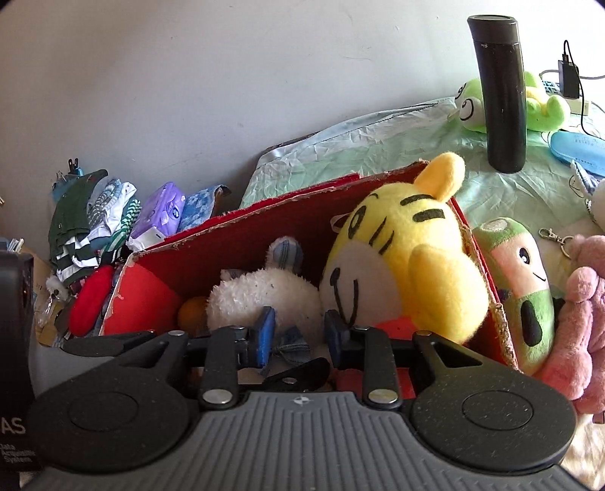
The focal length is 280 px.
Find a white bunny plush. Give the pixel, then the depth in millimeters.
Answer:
(260,291), 152 millimeters

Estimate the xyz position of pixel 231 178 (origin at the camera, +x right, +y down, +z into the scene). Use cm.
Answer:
(-18.0, -16.7, 67.9)

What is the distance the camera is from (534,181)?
0.26 meters

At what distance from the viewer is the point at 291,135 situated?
0.58 m

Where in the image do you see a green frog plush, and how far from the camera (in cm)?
(468, 107), 32.0 cm

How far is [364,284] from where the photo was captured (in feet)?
0.43

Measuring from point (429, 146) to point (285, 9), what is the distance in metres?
0.35

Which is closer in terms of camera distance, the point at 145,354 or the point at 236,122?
the point at 145,354

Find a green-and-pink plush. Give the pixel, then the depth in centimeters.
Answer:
(525, 286), 14.9 centimeters

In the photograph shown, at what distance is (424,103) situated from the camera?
0.46 metres

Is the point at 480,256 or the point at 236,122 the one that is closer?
the point at 480,256

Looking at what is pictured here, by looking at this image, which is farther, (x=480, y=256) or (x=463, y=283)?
(x=480, y=256)

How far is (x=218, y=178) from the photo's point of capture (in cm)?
68.1

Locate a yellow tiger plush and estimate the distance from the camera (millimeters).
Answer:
(409, 257), 112 millimeters

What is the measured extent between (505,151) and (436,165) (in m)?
0.25

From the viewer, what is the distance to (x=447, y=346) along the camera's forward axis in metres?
0.07

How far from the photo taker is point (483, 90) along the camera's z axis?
0.813 feet

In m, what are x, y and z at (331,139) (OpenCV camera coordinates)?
(0.052, -0.195, 0.495)

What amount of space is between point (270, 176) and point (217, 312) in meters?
0.38

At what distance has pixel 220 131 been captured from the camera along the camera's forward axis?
0.58 m

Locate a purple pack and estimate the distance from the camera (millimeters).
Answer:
(159, 212), 507 millimeters

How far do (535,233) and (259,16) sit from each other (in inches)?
21.45

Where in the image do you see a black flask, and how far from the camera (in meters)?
[502,94], 0.224 meters
